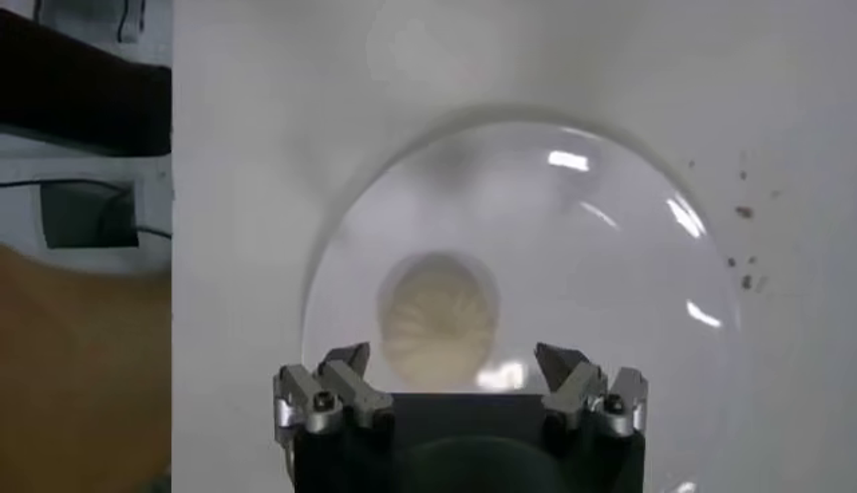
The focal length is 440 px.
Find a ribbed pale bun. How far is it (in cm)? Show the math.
Position in the image: (438, 308)
Edges: (379, 322), (497, 322)
Apparent size = 497 − 379 = 118 px
Physical size ≈ 8.9 cm
Depth = focal length × physical size ÷ apparent size = 440 × 8.9 ÷ 118 = 33.2 cm
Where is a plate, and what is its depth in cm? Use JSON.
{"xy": [628, 335], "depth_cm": 34.0}
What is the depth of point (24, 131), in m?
0.664
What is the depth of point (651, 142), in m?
0.348
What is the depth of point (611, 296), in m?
0.340
